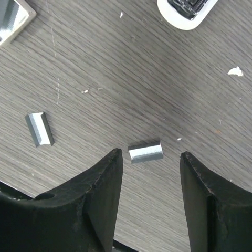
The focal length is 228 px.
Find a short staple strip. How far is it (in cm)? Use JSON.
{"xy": [146, 151], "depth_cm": 17.7}
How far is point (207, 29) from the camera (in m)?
0.141
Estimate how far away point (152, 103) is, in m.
0.163
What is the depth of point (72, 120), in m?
0.170
